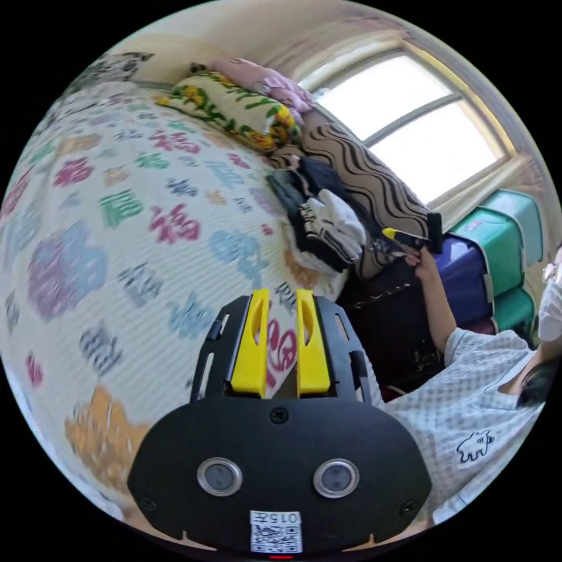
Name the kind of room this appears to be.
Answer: A bedroom
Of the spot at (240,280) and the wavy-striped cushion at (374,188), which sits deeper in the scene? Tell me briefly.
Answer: The wavy-striped cushion at (374,188) is further.
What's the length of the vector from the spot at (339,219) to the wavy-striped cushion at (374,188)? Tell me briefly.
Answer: ~32.3 in
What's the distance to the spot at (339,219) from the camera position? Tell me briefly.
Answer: Depth: 25.8 in.
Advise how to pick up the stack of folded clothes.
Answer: Support it from underneath, keeping it level
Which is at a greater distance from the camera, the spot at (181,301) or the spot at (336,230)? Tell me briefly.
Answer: The spot at (336,230) lies farther out.
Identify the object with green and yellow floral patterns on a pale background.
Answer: A pillow
